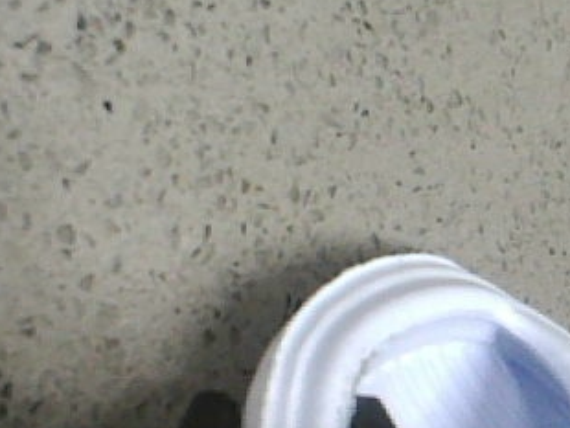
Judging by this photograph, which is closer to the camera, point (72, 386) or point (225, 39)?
point (72, 386)

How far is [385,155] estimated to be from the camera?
0.163 metres

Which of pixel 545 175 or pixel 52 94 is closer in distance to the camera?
pixel 52 94

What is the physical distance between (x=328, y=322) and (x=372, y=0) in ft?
0.241

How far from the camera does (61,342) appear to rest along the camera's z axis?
118mm

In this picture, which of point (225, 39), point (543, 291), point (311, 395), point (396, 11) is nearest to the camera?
point (311, 395)

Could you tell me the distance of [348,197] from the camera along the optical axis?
15.6 centimetres

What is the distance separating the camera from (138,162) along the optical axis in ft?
0.420

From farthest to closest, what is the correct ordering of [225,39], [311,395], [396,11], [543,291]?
[543,291] → [396,11] → [225,39] → [311,395]

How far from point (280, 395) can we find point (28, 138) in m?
0.047

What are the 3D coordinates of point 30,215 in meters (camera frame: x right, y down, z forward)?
(-0.033, 0.000, 0.116)

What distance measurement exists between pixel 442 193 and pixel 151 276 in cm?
6.8

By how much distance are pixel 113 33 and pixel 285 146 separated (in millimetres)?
34

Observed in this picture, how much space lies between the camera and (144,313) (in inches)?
4.98

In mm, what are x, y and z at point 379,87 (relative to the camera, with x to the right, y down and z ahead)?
(17, -23, 163)

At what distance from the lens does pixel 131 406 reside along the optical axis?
4.88 inches

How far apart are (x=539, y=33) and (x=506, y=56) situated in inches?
0.59

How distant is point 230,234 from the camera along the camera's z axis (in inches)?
5.43

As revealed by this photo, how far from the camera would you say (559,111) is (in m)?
0.203

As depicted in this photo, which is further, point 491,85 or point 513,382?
point 491,85

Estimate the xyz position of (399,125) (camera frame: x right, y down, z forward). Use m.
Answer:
(0.021, -0.016, 0.166)

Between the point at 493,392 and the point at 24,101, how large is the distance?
0.081 metres

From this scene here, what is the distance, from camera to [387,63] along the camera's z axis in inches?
6.50
